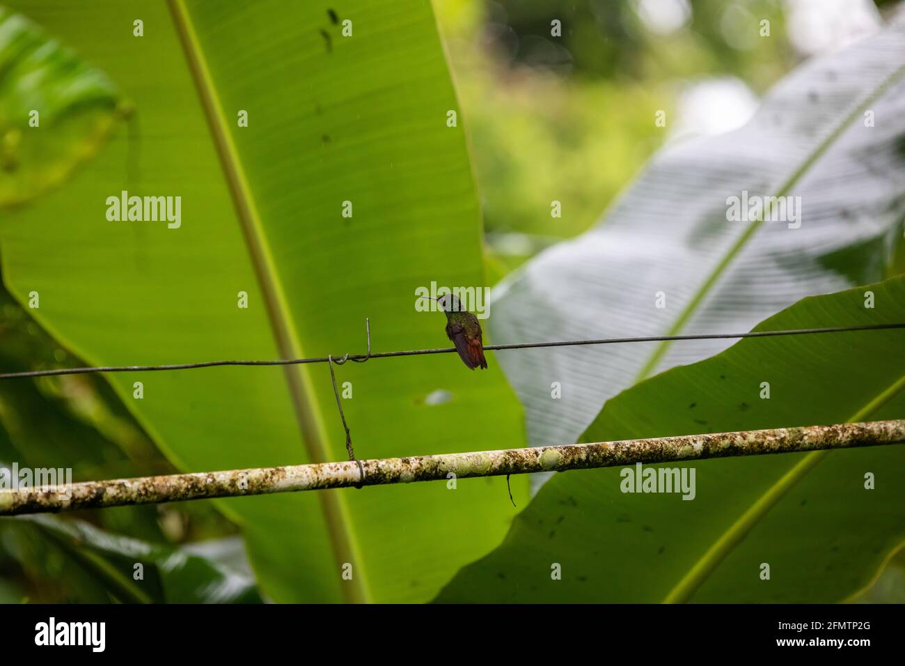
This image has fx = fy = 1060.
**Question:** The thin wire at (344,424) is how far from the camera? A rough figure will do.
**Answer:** 94 cm

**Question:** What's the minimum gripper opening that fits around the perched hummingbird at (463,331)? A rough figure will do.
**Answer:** 3 cm

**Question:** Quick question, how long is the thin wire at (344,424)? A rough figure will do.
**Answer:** 13 cm

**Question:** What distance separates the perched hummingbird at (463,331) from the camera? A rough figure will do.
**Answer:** 108 cm

